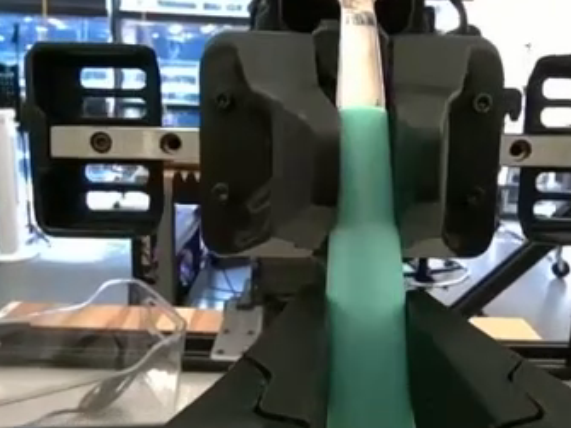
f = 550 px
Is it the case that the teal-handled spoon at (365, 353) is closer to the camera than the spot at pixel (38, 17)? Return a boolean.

true

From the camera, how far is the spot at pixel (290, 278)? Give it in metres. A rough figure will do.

0.61 metres

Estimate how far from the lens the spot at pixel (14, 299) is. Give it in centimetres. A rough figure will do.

274 centimetres

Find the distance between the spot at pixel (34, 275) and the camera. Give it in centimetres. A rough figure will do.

307 centimetres

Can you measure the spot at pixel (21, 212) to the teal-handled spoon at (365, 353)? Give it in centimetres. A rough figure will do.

361 centimetres

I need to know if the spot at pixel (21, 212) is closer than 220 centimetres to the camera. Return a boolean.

false

